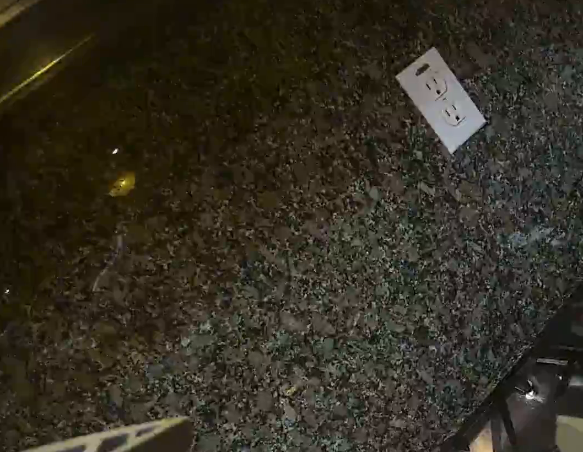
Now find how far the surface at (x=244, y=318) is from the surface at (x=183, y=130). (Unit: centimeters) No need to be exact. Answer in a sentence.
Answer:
The distance is about 20 cm.
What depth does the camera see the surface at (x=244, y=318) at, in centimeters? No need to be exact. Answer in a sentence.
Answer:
Its depth is about 55 cm.
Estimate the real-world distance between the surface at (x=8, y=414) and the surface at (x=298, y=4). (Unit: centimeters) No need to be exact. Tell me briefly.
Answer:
Roughly 50 cm.
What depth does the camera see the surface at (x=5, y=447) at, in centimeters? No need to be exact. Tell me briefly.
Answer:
Somewhere near 48 cm.
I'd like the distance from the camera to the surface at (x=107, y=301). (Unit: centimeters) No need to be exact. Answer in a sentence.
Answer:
I'd say 52 cm.
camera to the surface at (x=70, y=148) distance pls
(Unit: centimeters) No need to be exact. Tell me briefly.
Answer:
About 52 cm from the camera.
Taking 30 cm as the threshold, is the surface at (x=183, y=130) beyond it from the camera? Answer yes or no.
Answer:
Yes
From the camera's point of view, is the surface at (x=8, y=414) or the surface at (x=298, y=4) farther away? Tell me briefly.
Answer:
The surface at (x=298, y=4), by depth.
